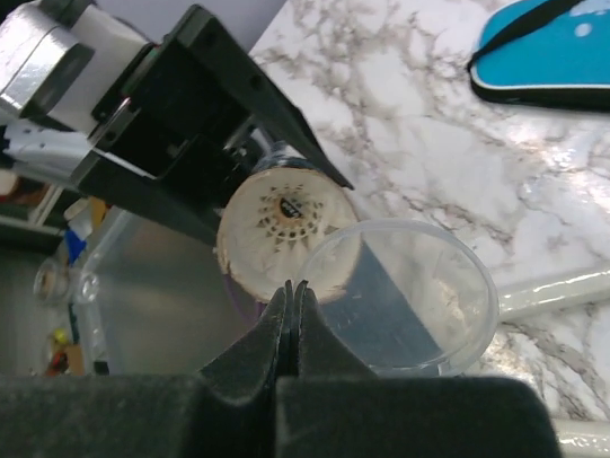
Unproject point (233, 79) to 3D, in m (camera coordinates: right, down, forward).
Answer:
(-0.038, -0.079, 0.236)

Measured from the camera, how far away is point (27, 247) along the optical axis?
2.65 m

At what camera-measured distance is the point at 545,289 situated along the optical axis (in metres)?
0.35

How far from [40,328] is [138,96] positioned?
2.58 metres

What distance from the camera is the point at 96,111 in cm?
23.4

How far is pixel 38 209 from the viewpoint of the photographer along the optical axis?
242.5 centimetres

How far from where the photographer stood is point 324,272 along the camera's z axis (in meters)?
0.22

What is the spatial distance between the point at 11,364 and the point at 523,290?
2.44m

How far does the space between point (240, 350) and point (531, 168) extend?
1.275 ft

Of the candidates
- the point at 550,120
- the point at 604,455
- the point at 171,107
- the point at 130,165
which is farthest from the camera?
the point at 550,120

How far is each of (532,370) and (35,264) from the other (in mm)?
2929

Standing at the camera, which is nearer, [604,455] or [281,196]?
[281,196]

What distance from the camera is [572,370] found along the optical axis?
0.34 metres

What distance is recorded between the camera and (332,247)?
0.708ft

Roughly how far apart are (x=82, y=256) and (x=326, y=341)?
1017 millimetres

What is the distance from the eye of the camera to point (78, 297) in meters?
0.92

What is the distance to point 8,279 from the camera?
8.020 ft

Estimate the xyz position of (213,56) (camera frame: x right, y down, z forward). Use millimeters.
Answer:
(-47, -88, 227)

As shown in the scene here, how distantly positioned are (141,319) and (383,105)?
1.794 ft

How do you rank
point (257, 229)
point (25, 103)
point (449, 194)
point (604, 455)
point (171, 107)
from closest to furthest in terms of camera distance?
point (25, 103) → point (257, 229) → point (171, 107) → point (604, 455) → point (449, 194)

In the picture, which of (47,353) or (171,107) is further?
(47,353)

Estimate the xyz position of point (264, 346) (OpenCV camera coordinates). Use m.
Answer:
(-0.008, 0.024, 0.090)

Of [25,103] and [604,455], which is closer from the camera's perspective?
[25,103]
